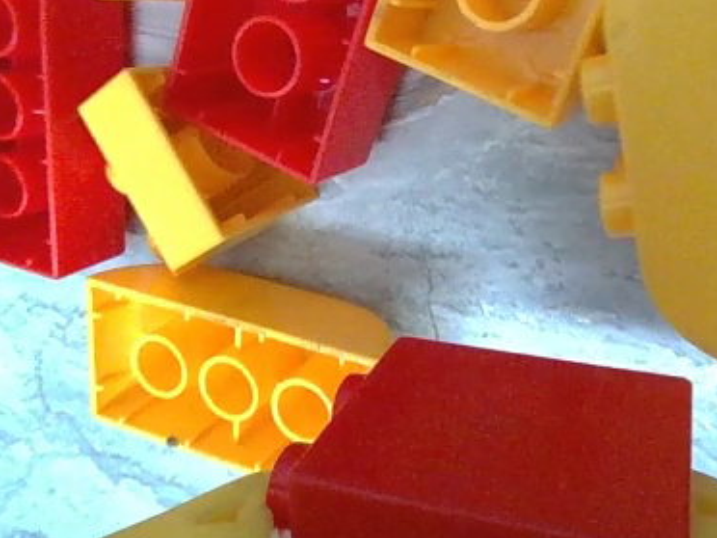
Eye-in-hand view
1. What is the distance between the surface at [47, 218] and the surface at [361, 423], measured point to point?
11.6 centimetres.
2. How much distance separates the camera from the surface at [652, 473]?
6.4 centimetres.
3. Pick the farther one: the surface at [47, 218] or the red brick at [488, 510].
The surface at [47, 218].
